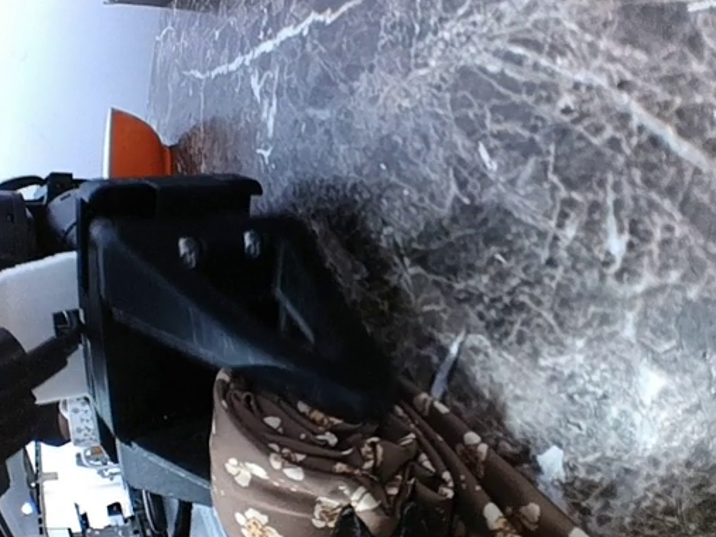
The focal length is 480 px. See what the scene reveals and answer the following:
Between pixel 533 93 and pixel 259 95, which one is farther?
pixel 259 95

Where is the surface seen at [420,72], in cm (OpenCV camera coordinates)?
(1.4, -4.5, 10.3)

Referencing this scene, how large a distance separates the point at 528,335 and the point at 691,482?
38 millimetres

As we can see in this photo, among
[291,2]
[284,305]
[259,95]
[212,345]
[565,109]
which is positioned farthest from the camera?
[259,95]

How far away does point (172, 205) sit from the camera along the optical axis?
139 millimetres

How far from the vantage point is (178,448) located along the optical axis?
0.130 meters

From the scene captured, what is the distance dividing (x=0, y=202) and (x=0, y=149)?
0.544 m

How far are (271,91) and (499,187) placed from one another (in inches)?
4.96

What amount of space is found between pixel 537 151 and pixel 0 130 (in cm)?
72.7

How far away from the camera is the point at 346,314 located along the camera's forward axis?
11.5 cm

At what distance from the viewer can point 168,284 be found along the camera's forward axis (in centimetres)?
10.7

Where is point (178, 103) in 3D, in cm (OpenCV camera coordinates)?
(-14.7, -13.4, 36.2)

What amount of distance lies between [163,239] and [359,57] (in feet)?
0.235

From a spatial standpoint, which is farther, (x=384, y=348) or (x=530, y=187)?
(x=384, y=348)

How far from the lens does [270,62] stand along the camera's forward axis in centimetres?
18.4

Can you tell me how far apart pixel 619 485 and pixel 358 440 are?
51mm

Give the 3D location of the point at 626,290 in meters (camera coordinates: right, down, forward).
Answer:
(0.040, 0.003, 0.064)

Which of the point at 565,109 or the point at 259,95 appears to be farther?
the point at 259,95

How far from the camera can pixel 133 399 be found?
13.6 cm

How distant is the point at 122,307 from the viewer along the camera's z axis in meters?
0.118

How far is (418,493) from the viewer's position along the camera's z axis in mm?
86

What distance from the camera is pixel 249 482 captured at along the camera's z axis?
0.089 metres

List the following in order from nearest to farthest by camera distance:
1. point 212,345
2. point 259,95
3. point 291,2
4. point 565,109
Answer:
point 565,109 < point 212,345 < point 291,2 < point 259,95
